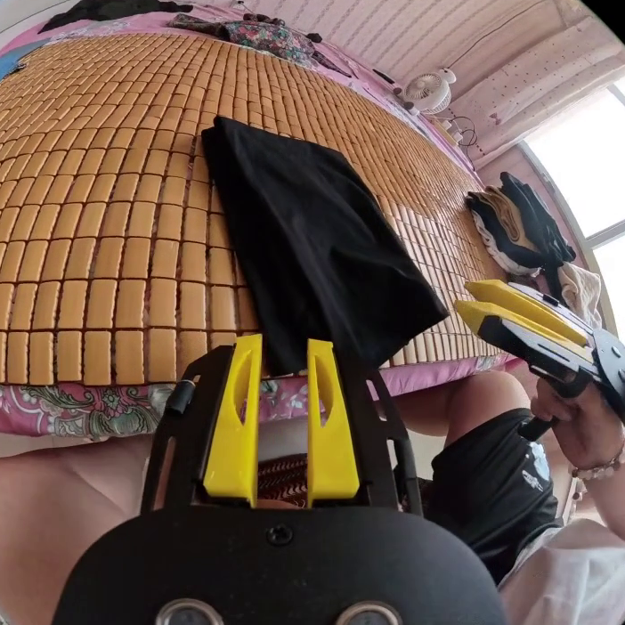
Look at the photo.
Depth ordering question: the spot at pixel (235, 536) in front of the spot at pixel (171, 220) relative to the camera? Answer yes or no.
Yes

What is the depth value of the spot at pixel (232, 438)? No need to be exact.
3 inches

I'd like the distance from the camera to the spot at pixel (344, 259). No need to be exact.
10 inches

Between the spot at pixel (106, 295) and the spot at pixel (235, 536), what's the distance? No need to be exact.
8 inches

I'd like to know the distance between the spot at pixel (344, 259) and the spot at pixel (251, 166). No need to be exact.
6 inches

